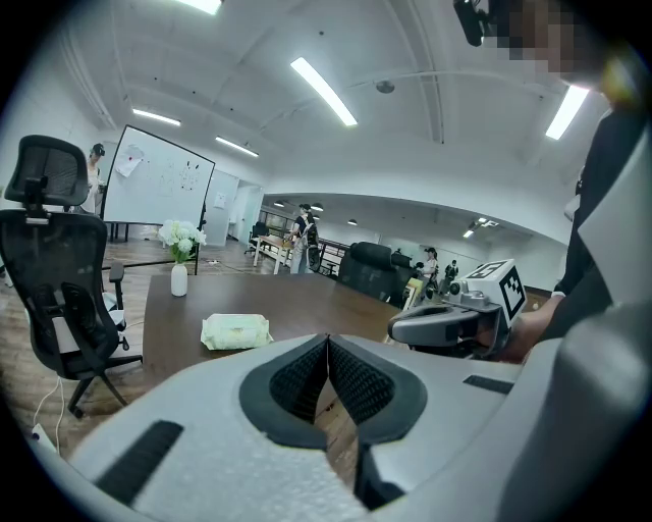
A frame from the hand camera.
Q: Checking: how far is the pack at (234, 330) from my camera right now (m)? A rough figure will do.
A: 0.34
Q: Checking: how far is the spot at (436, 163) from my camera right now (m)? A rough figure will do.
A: 2.17
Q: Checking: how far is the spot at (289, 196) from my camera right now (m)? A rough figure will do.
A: 4.51
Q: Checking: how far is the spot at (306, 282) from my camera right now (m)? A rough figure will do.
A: 1.05
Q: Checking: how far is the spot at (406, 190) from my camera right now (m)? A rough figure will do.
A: 2.51
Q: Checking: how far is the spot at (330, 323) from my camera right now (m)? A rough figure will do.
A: 0.61
